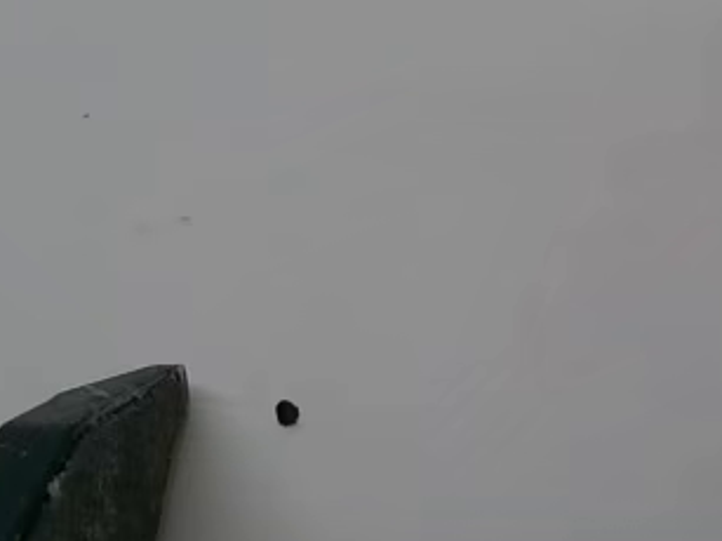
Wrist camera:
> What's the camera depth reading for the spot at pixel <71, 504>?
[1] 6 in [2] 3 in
2
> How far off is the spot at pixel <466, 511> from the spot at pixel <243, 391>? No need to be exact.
1 in
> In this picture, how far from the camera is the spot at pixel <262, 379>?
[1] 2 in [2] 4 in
2
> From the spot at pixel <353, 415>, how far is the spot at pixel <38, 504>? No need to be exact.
2 in
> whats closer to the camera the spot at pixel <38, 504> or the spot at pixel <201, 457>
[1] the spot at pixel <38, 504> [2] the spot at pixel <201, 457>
1
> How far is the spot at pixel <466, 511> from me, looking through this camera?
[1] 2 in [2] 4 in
2
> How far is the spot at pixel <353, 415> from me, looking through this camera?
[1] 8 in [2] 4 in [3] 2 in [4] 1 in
2
